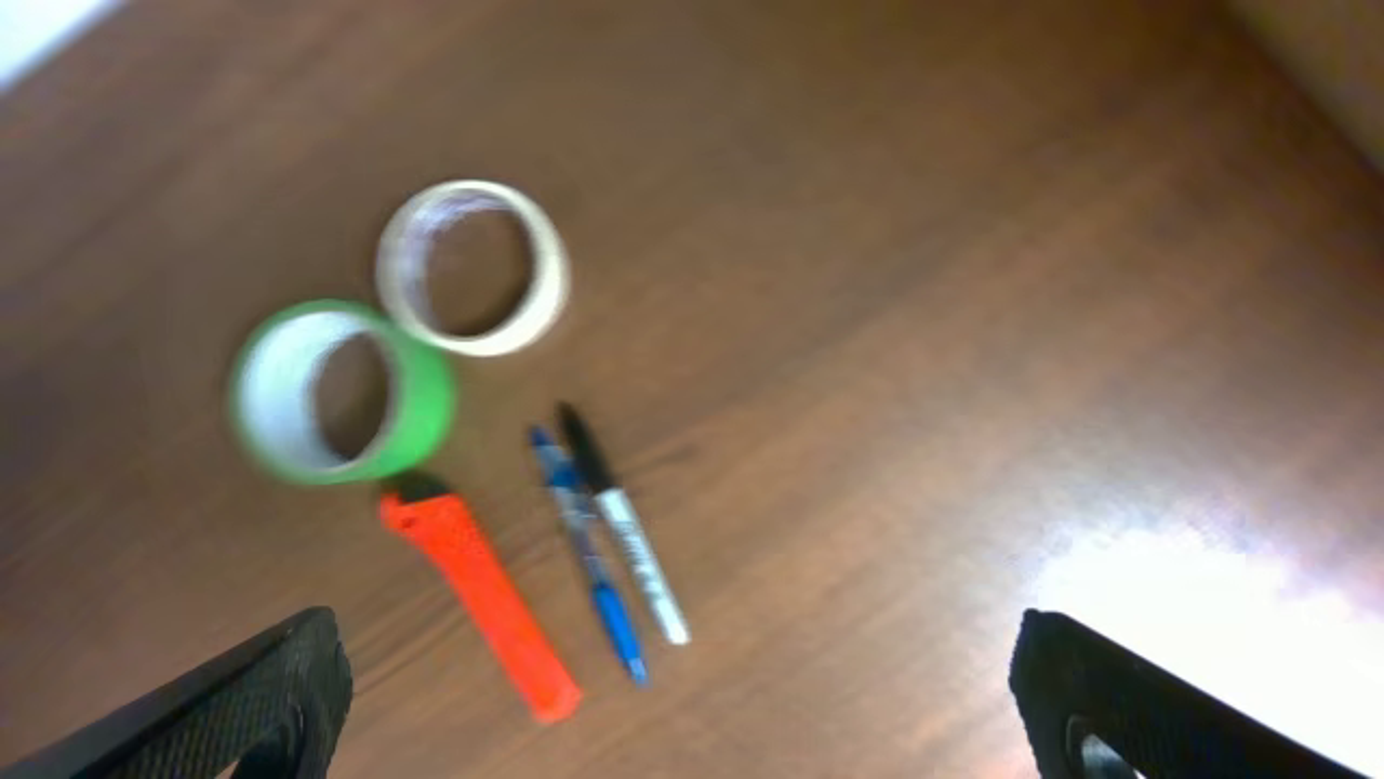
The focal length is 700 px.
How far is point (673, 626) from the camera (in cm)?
36.5
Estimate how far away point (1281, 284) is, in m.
0.364
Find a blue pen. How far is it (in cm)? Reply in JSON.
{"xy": [559, 474], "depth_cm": 37.6}
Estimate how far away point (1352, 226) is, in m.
0.364
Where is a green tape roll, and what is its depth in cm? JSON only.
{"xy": [290, 345], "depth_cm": 35.3}
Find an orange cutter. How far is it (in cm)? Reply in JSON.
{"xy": [424, 511], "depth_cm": 36.6}
